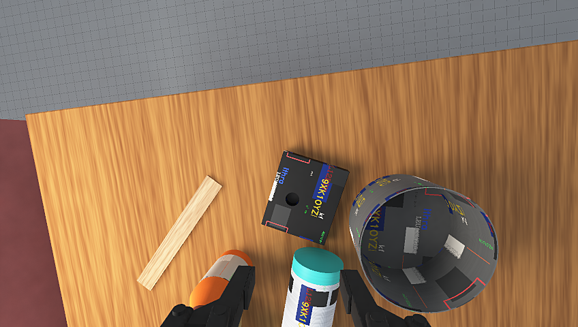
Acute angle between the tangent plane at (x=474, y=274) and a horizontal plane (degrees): 90
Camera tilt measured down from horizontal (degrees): 81
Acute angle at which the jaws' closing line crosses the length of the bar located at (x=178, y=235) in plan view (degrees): 56
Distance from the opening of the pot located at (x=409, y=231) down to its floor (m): 0.080
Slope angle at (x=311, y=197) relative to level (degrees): 0
